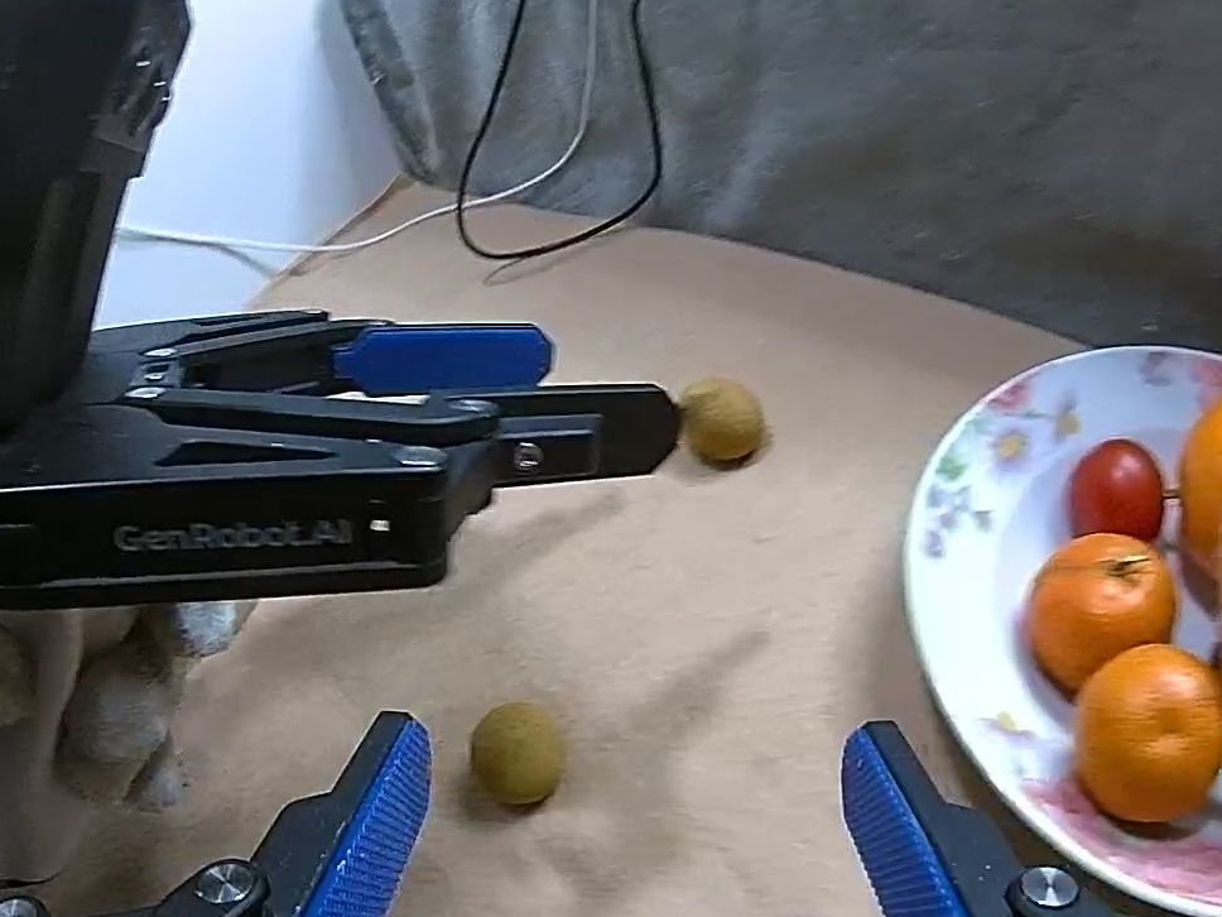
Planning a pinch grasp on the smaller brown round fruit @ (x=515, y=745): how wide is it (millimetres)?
Close to 24 mm.
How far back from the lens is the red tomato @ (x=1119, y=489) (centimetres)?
Around 18 cm.
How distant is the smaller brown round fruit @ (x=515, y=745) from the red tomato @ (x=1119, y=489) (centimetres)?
It's about 17 cm.
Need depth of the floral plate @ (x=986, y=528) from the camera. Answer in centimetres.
Its depth is about 20 cm.
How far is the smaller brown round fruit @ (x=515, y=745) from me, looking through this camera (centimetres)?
The smaller brown round fruit @ (x=515, y=745) sits about 19 cm away.
